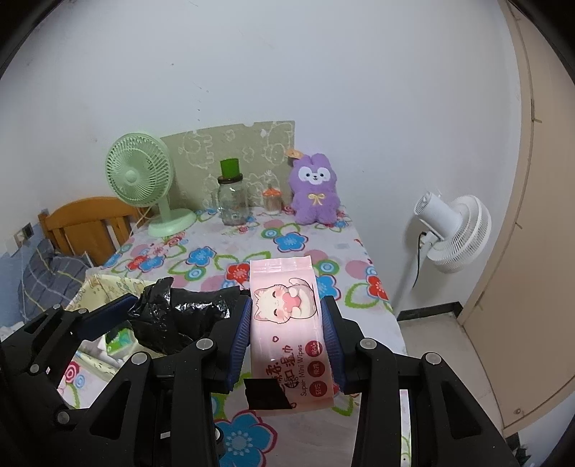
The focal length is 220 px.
If you stretched a string from the white floor fan seen at (453, 230) straight to the surface at (421, 241), how long would it be?
(A) 7.6 cm (B) 12.3 cm (C) 20.0 cm (D) 4.7 cm
(B)
What's the depth to the surface at (104, 246)?
(A) 136.7 cm (B) 79.7 cm
(B)
For this image, is the surface at (310, 88) less than 76 cm away from the camera?
(A) No (B) Yes
(B)
what is distance of the white floor fan seen at (453, 230) to the camera
(A) 243.9 cm (B) 90.6 cm (C) 148.6 cm (D) 55.2 cm
(D)
how far away is the surface at (379, 74) from the camera in this shot
(A) 69.1 cm (B) 49.0 cm
(B)
The surface at (224, 145) closer than 41 cm to the lens?
(A) Yes (B) No
(B)
